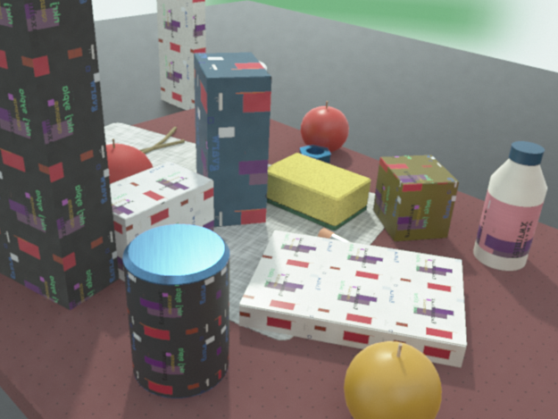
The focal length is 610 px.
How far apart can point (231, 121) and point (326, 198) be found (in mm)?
133

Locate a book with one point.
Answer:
(358, 296)

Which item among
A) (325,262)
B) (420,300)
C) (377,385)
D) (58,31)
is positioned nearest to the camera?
(377,385)

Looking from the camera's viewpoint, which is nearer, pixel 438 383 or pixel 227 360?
pixel 438 383

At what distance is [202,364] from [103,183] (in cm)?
18.2

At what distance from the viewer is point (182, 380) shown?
1.430 feet

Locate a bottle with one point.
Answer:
(512, 209)

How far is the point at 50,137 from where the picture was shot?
45.6cm

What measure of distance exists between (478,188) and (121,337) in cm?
255.7

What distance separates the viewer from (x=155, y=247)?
424mm

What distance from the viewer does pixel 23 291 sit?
1.812 ft

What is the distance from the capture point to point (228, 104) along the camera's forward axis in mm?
601

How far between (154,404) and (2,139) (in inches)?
9.39

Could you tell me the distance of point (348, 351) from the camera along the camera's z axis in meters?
0.502

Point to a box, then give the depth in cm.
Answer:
(414,197), 63.3 cm

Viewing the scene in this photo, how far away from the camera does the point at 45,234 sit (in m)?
0.502

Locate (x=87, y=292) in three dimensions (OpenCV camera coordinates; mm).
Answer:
(-170, 74, 541)

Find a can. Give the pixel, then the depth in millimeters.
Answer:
(178, 309), 405 millimeters

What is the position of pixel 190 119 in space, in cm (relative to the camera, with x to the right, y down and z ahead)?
(-13.8, -14.1, 95.2)

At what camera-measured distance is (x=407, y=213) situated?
64.1cm

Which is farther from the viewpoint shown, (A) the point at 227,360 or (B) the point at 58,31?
(A) the point at 227,360
